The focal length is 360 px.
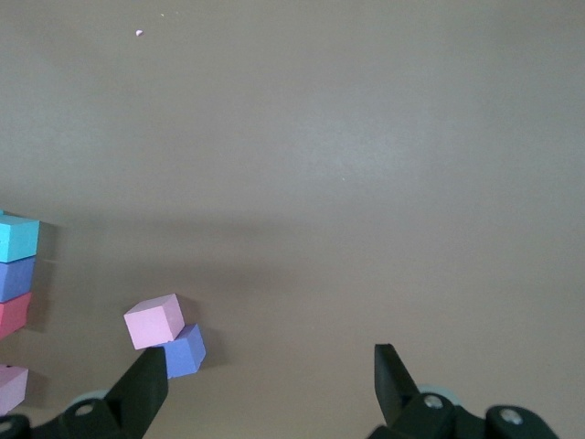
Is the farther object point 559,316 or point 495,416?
point 559,316

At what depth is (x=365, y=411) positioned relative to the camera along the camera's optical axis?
62.7 cm

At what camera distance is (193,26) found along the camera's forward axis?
21.36 inches

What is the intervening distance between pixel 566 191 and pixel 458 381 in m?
0.371

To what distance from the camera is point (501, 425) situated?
0.093 metres

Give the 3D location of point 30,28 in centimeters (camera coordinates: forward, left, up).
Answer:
(54.2, 40.8, 29.7)

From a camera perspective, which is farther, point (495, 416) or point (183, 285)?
point (183, 285)

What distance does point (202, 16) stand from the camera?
0.541 m

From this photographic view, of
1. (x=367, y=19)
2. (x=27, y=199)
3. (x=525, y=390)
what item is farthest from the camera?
(x=525, y=390)

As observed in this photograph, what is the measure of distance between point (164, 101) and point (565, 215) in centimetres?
67.9

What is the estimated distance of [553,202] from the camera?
22.79 inches

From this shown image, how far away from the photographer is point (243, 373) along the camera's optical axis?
2.025 feet

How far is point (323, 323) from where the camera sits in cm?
60.5

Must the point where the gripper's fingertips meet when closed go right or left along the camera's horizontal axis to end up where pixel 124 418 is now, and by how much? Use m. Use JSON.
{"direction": "left", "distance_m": 0.045}

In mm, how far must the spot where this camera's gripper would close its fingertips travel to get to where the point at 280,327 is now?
459

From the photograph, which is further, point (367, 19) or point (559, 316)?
point (559, 316)

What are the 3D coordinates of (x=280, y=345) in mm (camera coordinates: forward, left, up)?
(610, 25, -215)

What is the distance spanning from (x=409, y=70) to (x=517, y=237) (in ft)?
1.078

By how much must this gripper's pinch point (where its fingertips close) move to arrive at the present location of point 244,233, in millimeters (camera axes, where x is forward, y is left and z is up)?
(421, 72, 39)

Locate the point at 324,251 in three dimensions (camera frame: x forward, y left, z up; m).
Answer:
(0.589, -0.049, -0.051)

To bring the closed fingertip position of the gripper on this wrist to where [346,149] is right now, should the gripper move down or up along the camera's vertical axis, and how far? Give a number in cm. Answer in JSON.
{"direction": "up", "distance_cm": 17.4}

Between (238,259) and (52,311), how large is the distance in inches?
13.21

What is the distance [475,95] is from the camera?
0.557 meters

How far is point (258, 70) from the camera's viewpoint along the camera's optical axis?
552 mm

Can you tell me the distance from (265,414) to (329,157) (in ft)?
1.522

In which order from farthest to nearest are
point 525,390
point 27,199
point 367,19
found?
1. point 525,390
2. point 27,199
3. point 367,19

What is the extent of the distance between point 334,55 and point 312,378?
0.539m
